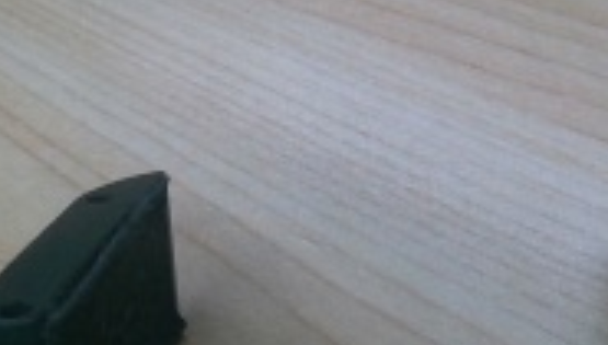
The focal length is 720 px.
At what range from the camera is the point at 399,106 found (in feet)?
0.401

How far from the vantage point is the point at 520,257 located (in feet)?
0.354

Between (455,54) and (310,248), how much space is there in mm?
45

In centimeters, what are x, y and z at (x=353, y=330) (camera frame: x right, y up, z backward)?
(0.7, -2.3, -10.5)

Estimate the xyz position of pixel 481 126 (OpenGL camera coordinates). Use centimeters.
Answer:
(3.0, 0.8, -11.9)

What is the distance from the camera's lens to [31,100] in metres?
0.128

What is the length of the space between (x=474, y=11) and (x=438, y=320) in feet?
0.195

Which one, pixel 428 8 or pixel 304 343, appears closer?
pixel 304 343

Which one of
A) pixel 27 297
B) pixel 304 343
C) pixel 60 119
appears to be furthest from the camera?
pixel 60 119

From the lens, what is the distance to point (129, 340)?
0.078 meters

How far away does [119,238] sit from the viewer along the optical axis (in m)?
0.077

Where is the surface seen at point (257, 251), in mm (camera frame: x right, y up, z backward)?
(-7, -12, -112)

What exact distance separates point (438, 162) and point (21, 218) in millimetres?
67

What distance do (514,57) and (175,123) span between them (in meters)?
0.061

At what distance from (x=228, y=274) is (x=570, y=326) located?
0.170 ft

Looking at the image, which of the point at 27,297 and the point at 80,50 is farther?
the point at 80,50

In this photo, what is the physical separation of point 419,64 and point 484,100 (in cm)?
1.3

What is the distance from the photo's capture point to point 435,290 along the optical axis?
107 millimetres

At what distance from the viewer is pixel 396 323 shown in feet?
0.344

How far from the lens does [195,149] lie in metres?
0.121

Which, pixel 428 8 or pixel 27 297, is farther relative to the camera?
pixel 428 8

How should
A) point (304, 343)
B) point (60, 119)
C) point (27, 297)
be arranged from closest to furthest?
point (27, 297), point (304, 343), point (60, 119)

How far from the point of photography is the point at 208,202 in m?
0.116
